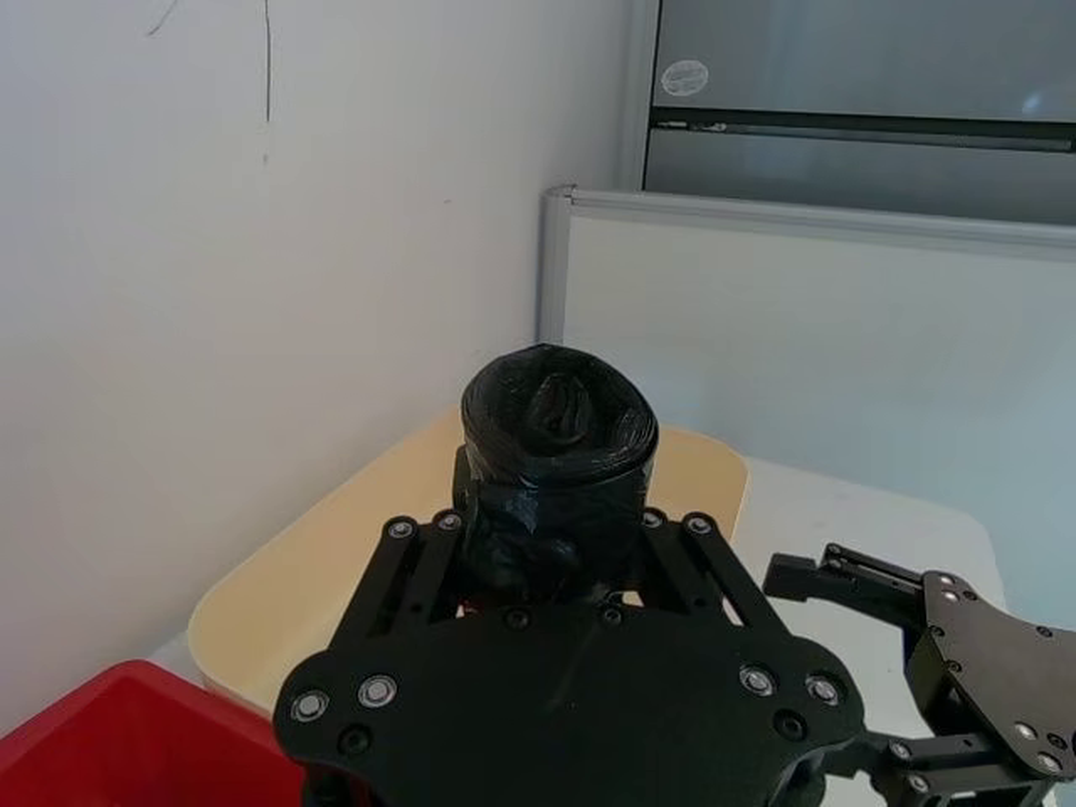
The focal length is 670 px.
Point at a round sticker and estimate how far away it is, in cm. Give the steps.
Pixel: (686, 74)
Edge pixels: (659, 78), (708, 78)
Size in the image = 708 − 659 = 49 px
True size ≈ 7.3 cm
Distance from the camera = focal length × true size / size in the image = 670 × 7.3 / 49 = 99.8 cm
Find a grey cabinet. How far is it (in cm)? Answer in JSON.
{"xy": [875, 145], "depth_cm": 93.3}
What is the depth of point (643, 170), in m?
1.065
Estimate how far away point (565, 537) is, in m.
0.145
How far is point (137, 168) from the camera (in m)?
0.348
